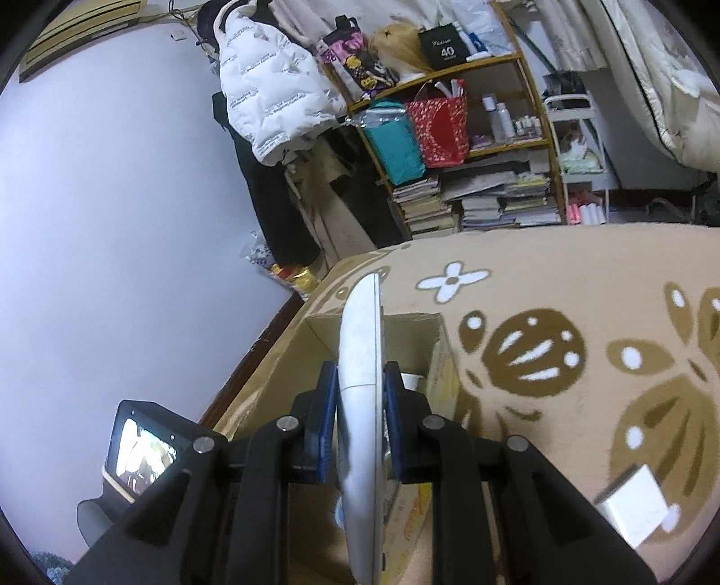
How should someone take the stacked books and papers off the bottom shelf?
Lift a few at a time from the top, supporting them underneath so the piles don't topple.
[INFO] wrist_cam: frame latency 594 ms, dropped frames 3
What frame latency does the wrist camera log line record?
594 ms
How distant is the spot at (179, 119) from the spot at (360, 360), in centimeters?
Somewhere around 138.1 centimetres.
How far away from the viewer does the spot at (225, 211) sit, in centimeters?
Approximately 108.8 centimetres.
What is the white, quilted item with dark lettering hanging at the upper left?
A puffer jacket
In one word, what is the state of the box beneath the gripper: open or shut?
Open
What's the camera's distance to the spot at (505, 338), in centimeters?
I'd say 27.8 centimetres.
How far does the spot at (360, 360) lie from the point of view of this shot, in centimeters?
The depth is 10.9 centimetres.
